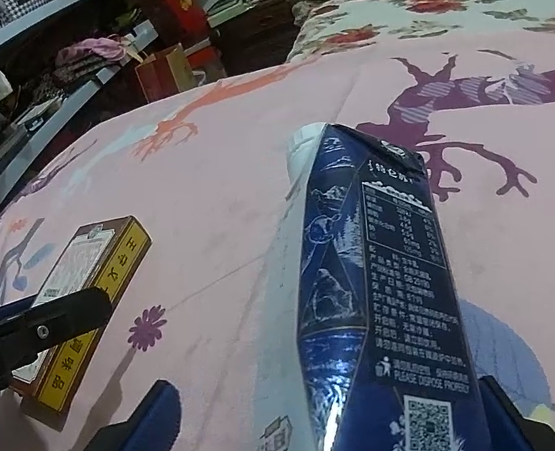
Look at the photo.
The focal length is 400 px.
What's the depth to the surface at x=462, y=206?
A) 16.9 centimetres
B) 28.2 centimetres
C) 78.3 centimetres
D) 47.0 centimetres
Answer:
A
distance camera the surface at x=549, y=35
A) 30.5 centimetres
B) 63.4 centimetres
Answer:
A
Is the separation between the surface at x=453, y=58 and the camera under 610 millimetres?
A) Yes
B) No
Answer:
A
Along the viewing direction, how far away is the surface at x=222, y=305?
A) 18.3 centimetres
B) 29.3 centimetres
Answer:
A
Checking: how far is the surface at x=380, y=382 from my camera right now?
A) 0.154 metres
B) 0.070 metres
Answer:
B
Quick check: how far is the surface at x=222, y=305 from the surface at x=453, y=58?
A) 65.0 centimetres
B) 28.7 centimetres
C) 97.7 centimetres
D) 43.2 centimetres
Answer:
B
